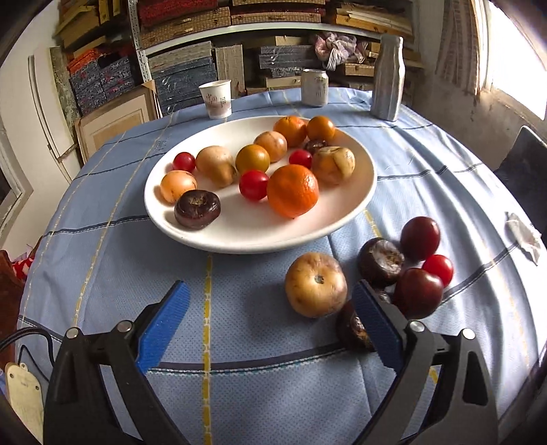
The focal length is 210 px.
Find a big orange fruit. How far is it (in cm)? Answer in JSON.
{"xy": [293, 187], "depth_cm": 16.4}
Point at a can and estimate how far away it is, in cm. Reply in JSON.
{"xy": [314, 82], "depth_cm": 38.2}
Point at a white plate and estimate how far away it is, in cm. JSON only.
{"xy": [245, 226], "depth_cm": 18.7}
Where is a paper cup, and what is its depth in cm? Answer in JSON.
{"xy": [215, 93], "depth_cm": 36.8}
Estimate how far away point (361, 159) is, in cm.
21.1
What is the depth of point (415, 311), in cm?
10.7
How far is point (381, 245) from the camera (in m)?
0.15
